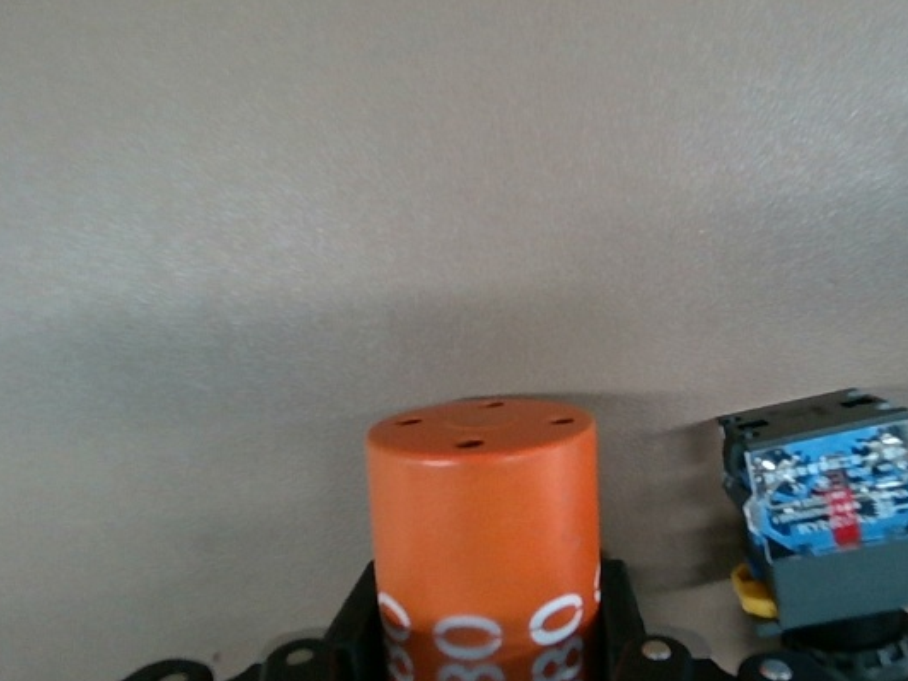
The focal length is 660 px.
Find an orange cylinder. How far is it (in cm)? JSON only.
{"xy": [483, 483], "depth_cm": 11.3}
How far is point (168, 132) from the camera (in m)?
0.151
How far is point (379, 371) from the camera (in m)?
0.156
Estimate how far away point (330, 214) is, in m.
0.152
